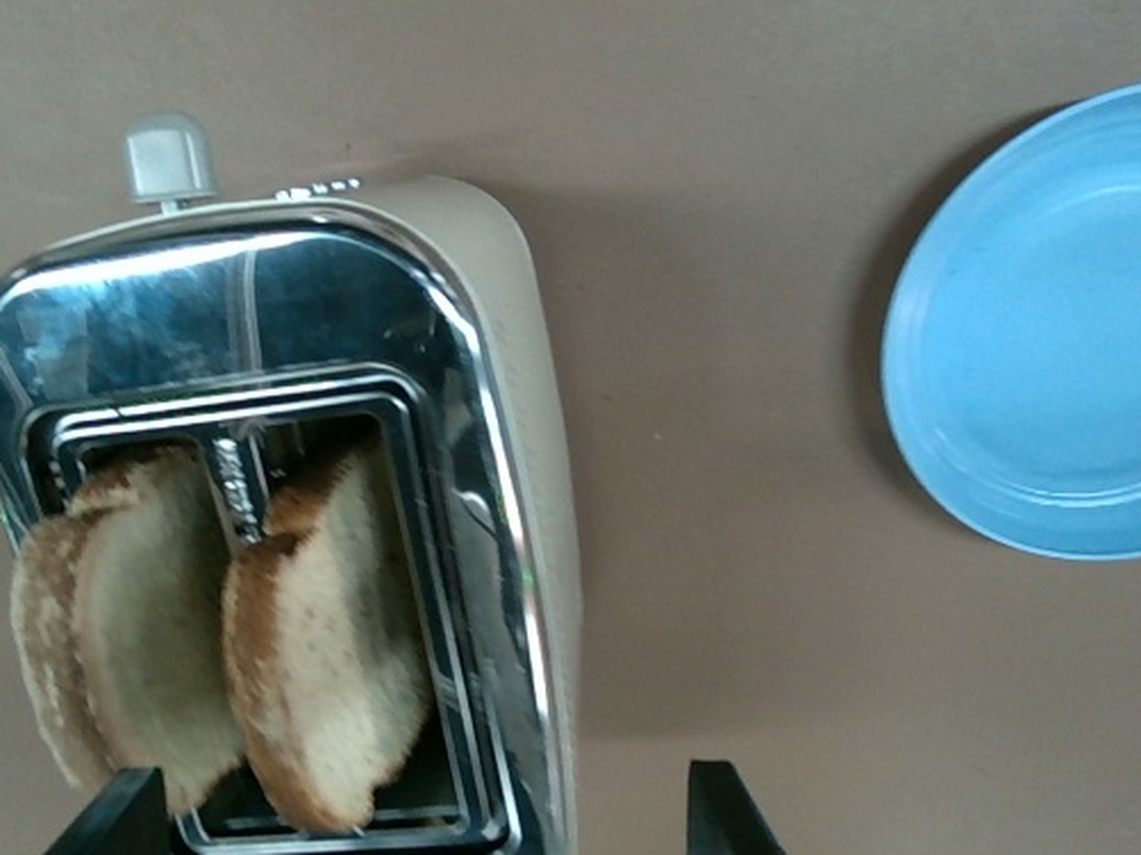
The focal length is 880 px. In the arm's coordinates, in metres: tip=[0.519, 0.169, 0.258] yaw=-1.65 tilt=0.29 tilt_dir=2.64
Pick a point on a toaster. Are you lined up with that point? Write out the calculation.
Toaster: pixel (517, 578)
Going straight down, the gripper lands at: (488, 565)
Gap right in the image ~ 0.007 m
Gap up in the image ~ -0.005 m
Image right, in the arm's axes = (cos(yaw), sin(yaw)) = (cos(-1.65), sin(-1.65)) = (-0.079, -0.997)
Image up, in the arm's axes = (-sin(yaw), cos(yaw)) = (0.997, -0.079)
Move = gap right * image right + gap up * image up = 0.007 * (-0.079, -0.997) + (-0.005) * (0.997, -0.079) = (-0.006, -0.007) m
Goal = tip + move = (0.519, 0.169) + (-0.006, -0.007) = (0.513, 0.162) m
Length of the move = sqrt((-0.006)**2 + (-0.007)**2) = 0.009 m
Lined up (within 0.02 m)? 0.009 < 0.02, so yes
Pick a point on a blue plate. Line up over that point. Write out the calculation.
Blue plate: pixel (1062, 328)
Going straight down, the gripper lands at: (488, 565)
Gap right in the image ~ 0.225 m
Gap up in the image ~ 0.030 m
Image right, in the arm's axes = (cos(yaw), sin(yaw)) = (cos(-1.65), sin(-1.65)) = (-0.079, -0.997)
Image up, in the arm's axes = (-sin(yaw), cos(yaw)) = (0.997, -0.079)
Move = gap right * image right + gap up * image up = 0.225 * (-0.079, -0.997) + 0.030 * (0.997, -0.079) = (0.012, -0.227) m
Goal = tip + move = (0.519, 0.169) + (0.012, -0.227) = (0.531, -0.058) m
Length of the move = sqrt(0.012**2 + (-0.227)**2) = 0.227 m
Lined up before moving (within 0.02 m)? 0.227 >= 0.02, so no
